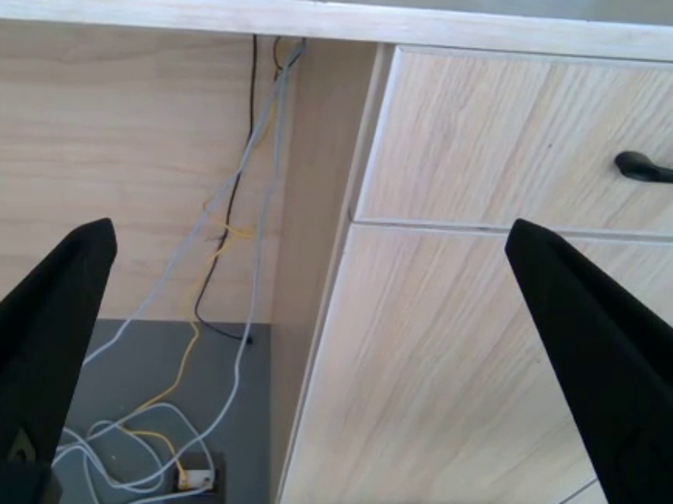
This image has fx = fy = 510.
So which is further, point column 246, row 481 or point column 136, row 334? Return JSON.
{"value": "point column 136, row 334"}

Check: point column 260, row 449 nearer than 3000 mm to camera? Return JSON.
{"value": true}

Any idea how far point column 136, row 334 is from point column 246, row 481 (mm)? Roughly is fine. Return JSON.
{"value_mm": 444}

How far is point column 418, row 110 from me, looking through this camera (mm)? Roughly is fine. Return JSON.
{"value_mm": 226}

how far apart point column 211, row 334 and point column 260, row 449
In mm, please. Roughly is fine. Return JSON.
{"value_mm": 305}

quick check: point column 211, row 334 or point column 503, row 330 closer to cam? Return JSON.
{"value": "point column 503, row 330"}

